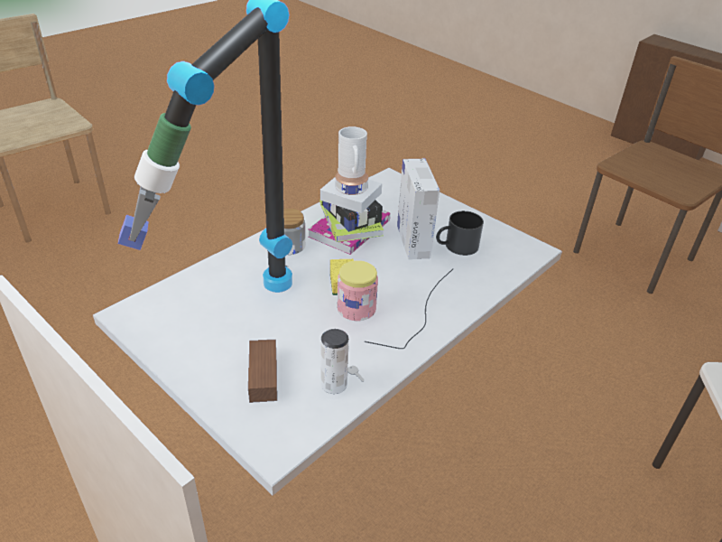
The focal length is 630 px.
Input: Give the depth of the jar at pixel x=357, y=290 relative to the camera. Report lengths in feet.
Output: 4.5
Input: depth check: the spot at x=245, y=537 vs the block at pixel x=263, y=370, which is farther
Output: spot at x=245, y=537
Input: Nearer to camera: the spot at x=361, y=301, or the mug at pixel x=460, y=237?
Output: spot at x=361, y=301
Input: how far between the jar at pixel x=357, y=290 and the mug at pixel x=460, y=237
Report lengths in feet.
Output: 1.2
